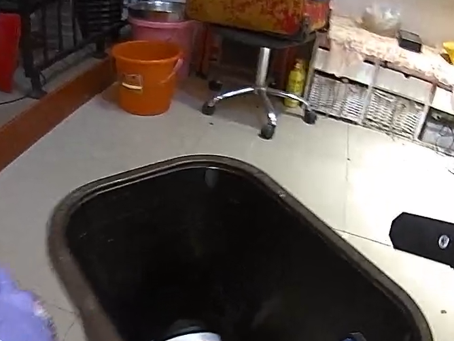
<question>Tapping the black trash bin seen at 371,270 on its left edge sends it which way, away from the centre or toward the centre of the image?</question>
<answer>Away from the centre.</answer>
<question>To find the black trash bin seen at 371,270 in a copy of this photo flipped top-to-bottom, should you look on the right or left?</question>
<answer>Right.</answer>
